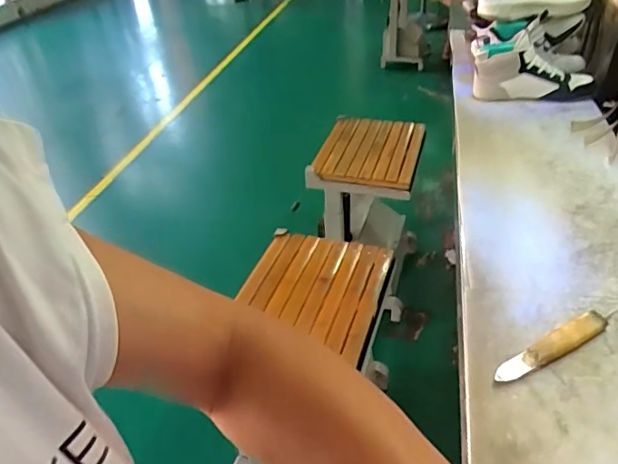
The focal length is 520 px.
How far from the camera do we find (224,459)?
1.215m

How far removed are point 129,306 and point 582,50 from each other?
1.334m

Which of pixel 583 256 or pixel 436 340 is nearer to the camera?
pixel 583 256

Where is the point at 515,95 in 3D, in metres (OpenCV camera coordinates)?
(0.474, -0.313, 1.157)

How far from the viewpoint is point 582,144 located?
3.165 feet

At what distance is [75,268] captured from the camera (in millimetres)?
278

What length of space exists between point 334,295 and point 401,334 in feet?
2.009

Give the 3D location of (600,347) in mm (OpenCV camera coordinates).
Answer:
(334, 132, 572)

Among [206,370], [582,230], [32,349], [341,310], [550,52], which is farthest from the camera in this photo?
[550,52]

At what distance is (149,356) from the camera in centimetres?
31.8

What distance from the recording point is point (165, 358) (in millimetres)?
327

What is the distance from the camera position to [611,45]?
1.085 meters

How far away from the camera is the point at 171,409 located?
1213 mm

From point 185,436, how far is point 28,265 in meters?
1.071

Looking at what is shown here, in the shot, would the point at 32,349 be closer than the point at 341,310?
Yes

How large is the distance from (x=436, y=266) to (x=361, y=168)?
1.963 ft

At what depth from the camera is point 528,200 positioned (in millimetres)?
832

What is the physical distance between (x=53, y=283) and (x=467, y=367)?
440 mm

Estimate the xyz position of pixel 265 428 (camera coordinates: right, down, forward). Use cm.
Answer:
(-3.0, 13.7, 36.3)

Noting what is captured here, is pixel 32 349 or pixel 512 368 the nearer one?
pixel 32 349

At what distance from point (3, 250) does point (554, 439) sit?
1.618ft

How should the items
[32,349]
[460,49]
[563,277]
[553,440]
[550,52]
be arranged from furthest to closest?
[460,49] > [550,52] > [563,277] > [553,440] > [32,349]

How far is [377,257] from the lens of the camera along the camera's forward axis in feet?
3.790
